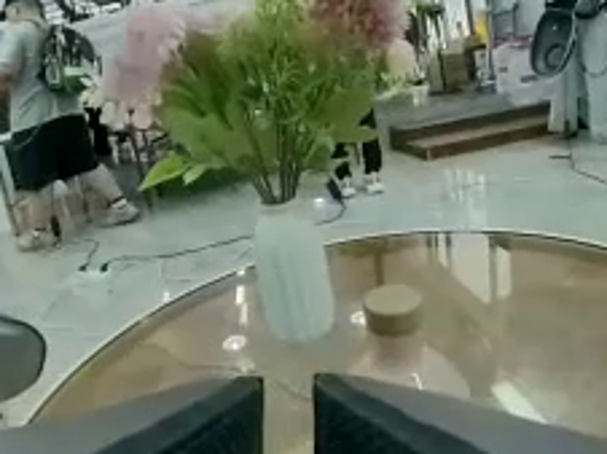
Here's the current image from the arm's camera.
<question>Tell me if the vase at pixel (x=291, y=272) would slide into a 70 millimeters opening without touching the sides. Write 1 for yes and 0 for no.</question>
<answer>1</answer>
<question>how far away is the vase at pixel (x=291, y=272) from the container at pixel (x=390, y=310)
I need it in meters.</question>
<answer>0.147 meters</answer>
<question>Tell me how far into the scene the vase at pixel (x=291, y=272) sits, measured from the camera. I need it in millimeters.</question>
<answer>322 millimeters</answer>
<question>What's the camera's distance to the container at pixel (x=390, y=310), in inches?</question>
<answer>7.2 inches</answer>
